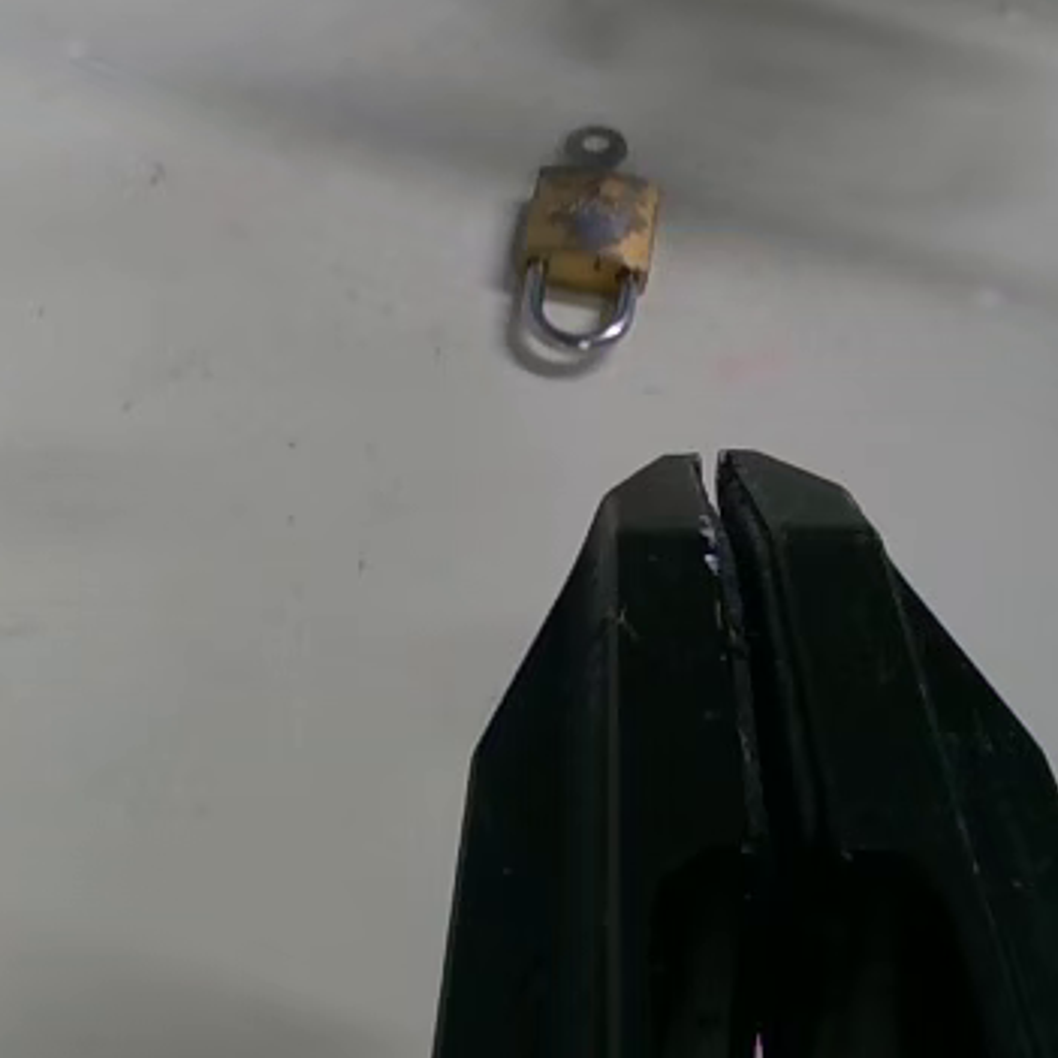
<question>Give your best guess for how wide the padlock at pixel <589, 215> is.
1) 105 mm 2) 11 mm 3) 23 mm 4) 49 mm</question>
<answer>3)</answer>
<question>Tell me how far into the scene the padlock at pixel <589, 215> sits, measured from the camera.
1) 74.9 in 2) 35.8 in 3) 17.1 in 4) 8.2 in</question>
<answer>4)</answer>
